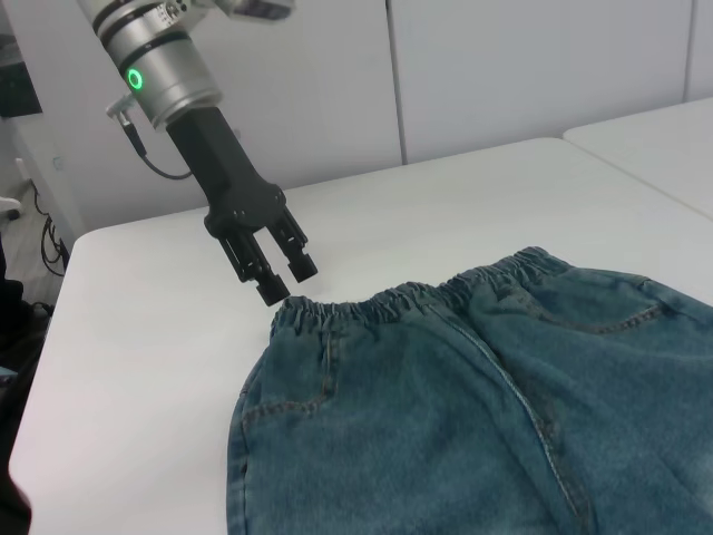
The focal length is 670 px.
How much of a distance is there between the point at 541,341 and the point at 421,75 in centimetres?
45.1

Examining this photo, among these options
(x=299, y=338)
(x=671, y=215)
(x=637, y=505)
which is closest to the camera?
(x=637, y=505)

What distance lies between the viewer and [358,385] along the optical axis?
1.568ft

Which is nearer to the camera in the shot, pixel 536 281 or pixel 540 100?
pixel 536 281

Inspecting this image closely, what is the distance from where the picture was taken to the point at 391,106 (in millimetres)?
826

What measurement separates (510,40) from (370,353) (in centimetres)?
49.2

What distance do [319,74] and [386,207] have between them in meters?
0.181

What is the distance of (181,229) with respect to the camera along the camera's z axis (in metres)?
0.768

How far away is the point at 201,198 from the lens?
2.748 feet

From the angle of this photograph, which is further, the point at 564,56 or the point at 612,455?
the point at 564,56

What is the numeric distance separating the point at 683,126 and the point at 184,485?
724 mm

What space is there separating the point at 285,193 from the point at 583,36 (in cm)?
41.3

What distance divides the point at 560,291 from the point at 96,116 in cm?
54.5

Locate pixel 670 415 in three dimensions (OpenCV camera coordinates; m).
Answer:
(0.181, 0.086, 0.402)

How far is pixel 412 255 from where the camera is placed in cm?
63.9

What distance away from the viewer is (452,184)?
0.778 m

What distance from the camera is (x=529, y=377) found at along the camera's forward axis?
0.437 metres

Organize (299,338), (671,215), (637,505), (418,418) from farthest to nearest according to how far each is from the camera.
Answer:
(671,215) > (299,338) > (418,418) > (637,505)

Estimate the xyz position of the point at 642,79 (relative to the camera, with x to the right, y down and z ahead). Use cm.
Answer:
(36.2, -24.6, 88.6)

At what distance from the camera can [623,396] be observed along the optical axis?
1.360 ft

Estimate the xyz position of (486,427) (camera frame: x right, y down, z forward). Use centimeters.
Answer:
(7.6, 9.9, 42.2)

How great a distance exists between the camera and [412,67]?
2.650ft

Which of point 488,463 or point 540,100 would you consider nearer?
point 488,463
